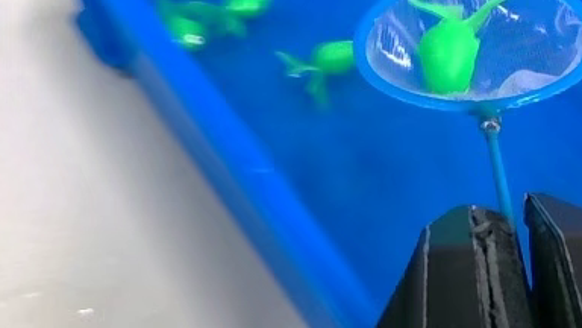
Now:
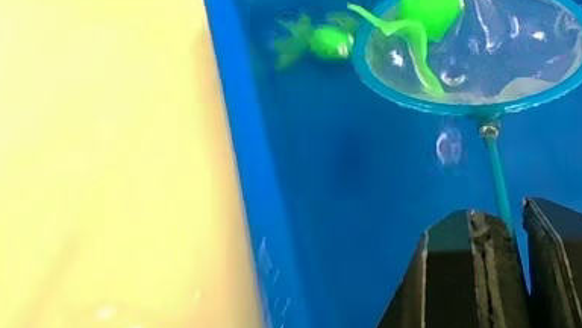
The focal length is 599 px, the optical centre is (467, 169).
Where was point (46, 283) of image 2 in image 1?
out of view
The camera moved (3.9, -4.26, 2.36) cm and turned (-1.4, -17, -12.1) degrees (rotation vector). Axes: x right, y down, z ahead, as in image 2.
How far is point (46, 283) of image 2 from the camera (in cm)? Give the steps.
In image 1: out of view, so can't triangulate
Depth ≈ 23.6 cm
